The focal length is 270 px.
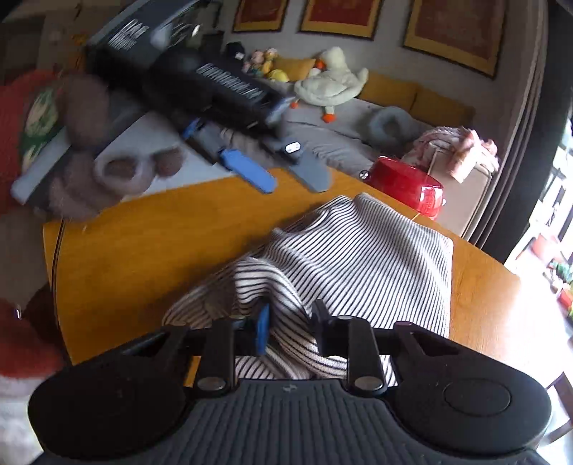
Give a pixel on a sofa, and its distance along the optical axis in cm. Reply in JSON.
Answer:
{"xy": [352, 123], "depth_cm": 160.6}

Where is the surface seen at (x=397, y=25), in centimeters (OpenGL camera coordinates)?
(78.3, 157.7, -133.6)

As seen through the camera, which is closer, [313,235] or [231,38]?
[313,235]

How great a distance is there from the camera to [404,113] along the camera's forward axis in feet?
4.480

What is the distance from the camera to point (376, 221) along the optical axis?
33.5 centimetres

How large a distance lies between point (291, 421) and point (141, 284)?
0.215m

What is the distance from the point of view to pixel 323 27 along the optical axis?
166.1 centimetres

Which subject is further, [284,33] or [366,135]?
[284,33]

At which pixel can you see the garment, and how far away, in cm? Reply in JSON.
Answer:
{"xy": [357, 257], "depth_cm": 26.7}

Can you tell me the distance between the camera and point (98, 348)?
14.9cm

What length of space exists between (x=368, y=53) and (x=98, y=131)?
2.081 m

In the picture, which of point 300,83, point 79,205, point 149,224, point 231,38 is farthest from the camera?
point 231,38

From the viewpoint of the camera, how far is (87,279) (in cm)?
19.6

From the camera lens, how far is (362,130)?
156.3cm

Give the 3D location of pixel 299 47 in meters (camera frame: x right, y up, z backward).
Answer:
(0.084, 1.683, -1.859)

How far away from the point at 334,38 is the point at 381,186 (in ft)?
5.724

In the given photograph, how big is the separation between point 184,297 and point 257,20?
9.448 feet

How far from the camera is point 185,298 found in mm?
201

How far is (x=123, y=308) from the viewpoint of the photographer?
0.186 metres
